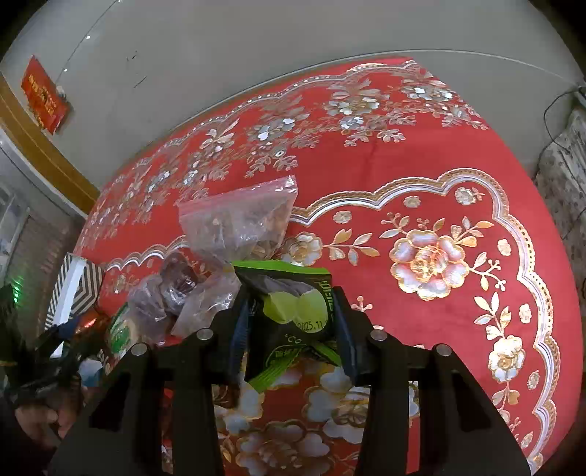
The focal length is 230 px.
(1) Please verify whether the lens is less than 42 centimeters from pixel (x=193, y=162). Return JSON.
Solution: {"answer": true}
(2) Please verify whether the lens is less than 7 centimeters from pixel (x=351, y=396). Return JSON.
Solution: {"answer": false}
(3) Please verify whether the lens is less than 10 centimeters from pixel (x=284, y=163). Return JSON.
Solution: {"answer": false}
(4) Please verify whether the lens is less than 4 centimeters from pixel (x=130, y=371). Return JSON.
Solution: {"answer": false}
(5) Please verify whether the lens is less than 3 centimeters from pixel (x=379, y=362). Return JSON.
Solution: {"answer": false}
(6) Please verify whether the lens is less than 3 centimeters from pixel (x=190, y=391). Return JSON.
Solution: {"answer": false}
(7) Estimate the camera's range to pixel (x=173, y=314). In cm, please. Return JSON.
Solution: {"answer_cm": 13.8}
